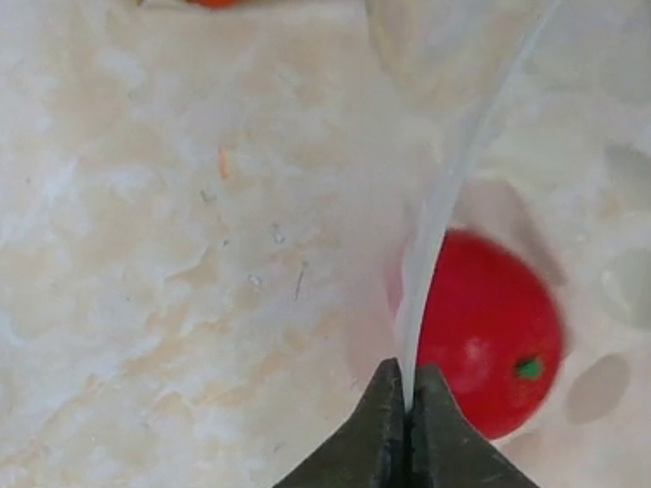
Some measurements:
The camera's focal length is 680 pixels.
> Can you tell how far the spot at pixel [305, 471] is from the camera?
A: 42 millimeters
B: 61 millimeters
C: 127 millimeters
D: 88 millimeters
D
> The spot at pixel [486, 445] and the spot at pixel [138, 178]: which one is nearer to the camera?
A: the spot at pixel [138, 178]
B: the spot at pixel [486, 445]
B
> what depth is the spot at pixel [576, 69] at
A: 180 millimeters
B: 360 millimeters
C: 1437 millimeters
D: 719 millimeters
B
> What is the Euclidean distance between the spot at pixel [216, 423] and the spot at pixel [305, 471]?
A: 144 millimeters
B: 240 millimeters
B
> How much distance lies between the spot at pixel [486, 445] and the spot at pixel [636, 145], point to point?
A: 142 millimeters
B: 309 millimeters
B
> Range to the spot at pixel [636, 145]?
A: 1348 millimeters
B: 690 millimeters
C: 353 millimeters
C
